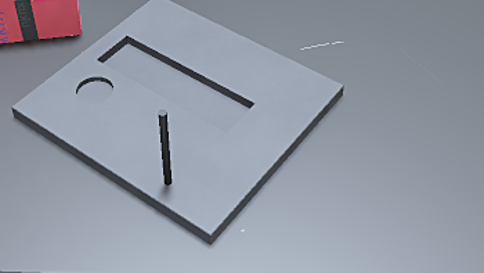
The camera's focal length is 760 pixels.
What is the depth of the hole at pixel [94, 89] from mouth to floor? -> 5 millimetres
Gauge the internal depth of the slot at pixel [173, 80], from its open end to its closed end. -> 9 millimetres
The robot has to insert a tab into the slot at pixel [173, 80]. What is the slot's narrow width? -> 36 millimetres
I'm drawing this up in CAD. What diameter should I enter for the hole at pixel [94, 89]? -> 28 millimetres
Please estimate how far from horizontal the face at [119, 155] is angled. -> 0 deg
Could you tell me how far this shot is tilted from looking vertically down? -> 41 deg
